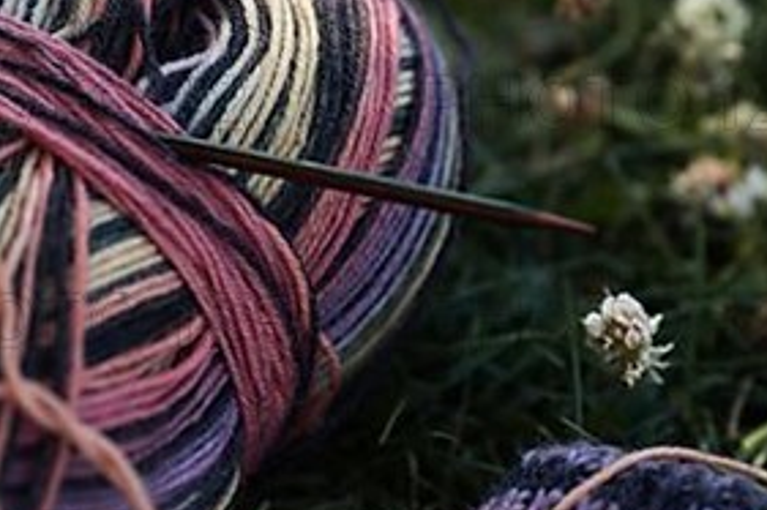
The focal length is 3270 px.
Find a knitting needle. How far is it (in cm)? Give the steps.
Pixel: (378, 184)
Edges: (159, 135), (590, 227)
Size in the image = sqrt((590 - 159)^2 + (227 - 135)^2) = 441 px
Real size ≈ 6.2 cm
Distance = focal length * real size / size in the image = 3270 * 6.2 / 441 = 46.0 cm
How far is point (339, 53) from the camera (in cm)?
46.7
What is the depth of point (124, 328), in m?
0.43
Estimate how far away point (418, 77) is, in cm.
47.8
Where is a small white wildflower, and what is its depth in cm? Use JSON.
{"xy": [727, 189], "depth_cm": 53.6}
